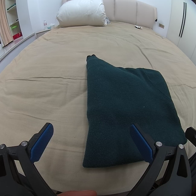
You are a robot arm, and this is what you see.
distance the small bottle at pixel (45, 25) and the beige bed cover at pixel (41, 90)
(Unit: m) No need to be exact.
1.84 metres
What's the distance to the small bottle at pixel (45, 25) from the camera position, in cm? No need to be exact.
Its depth is about 118 centimetres.
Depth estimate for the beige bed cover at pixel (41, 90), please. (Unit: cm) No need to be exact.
27 centimetres or so.
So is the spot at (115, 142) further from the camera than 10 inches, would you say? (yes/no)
No
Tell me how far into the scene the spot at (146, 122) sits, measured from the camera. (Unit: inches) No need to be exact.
It's roughly 8 inches from the lens.
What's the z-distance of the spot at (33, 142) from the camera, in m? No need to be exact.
That's 0.06 metres.
